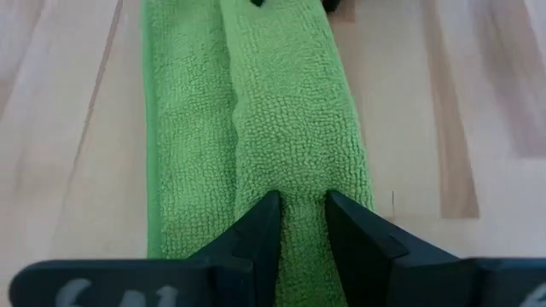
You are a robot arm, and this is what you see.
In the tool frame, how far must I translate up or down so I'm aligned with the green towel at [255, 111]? 0.03 metres up
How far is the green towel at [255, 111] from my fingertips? Approximately 0.04 metres
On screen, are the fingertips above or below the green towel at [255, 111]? Below
